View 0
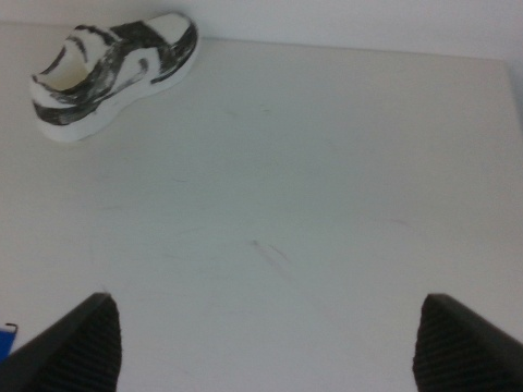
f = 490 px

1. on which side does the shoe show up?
left
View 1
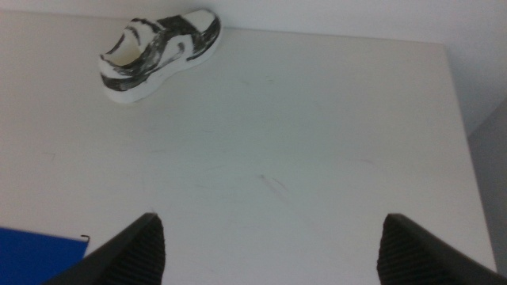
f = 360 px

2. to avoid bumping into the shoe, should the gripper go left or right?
right
